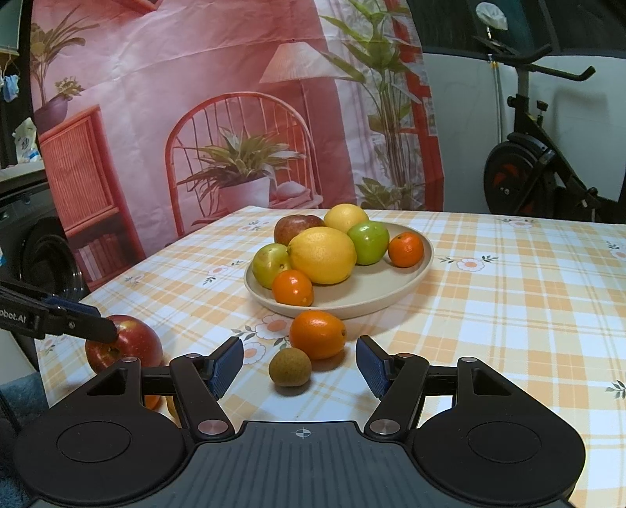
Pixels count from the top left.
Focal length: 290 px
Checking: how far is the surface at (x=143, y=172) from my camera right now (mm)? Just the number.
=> 645
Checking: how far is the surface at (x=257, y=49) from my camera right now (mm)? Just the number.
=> 614
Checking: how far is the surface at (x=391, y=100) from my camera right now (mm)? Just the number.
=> 796
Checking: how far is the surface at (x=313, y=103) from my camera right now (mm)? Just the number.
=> 729
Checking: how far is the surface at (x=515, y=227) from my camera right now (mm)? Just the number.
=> 329
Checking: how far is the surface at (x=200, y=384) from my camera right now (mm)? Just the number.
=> 77
